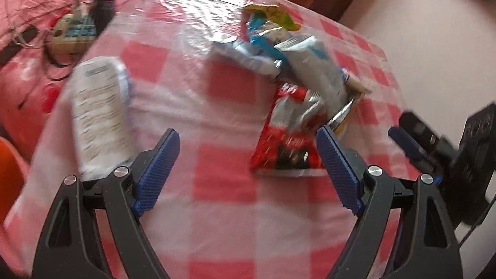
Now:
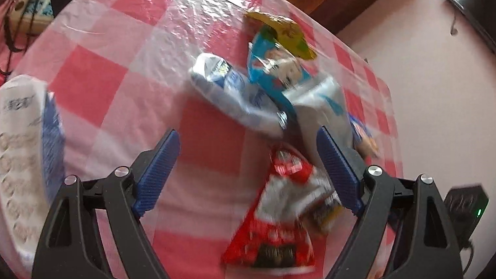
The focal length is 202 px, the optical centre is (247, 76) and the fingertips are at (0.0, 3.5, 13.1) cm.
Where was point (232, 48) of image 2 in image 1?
[237, 31]
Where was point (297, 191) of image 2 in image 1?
[299, 108]
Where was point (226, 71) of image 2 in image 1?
[234, 39]
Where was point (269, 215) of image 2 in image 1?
[279, 122]
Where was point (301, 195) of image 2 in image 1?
[303, 110]
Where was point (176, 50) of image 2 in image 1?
[198, 36]
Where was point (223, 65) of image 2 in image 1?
[231, 37]
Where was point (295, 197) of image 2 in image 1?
[298, 112]
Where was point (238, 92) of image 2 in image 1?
[245, 50]
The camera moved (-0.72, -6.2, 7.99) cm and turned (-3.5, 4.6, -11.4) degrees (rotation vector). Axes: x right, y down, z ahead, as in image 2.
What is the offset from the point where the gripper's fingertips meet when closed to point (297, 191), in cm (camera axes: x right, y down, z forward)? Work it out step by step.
In image 1: (299, 108)
Lens distortion: too large to triangulate
Depth by eye ≈ 13.3 cm
Right of the camera ≈ 3.8 cm
Down from the camera ≈ 8.8 cm
From the fingertips = (right, down, depth) - fingertips = (3.8, 8.8, 13.3) - (0.0, 3.5, 13.1) = (3.8, 5.3, 0.2) cm
Between the fingers? no
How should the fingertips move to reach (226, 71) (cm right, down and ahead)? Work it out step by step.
In image 1: (234, 39)
Lens distortion: small
Corrected for the turn = (234, 39) rotated by (3.5, -4.6, 11.4) degrees = (226, 22)
Parallax in y = 22 - 71 = -49 px
Pixels from centre = 22 - 76 = -54 px
Depth = (focal length × move down - pixels from centre × move ahead) / parallax = (202 × (-6.2) - (-54) × 7.99) / (-49) = (-1252.4 - (-431.46)) / (-49) = -820.94 / (-49) = 16.8 cm
Right of the camera = (x - centre x) × depth / focal length = (226 - 247) × 16.8 / 202 = -1.7 cm
Down from the camera = (y - centre y) × depth / focal length = (71 - 76) × 16.8 / 202 = -0.4 cm
From the fingertips = (right, down, depth) - fingertips = (-1.7, -0.4, 16.8) - (0.0, 3.5, 13.1) = (-1.7, -3.9, 3.7) cm
Between the fingers? no
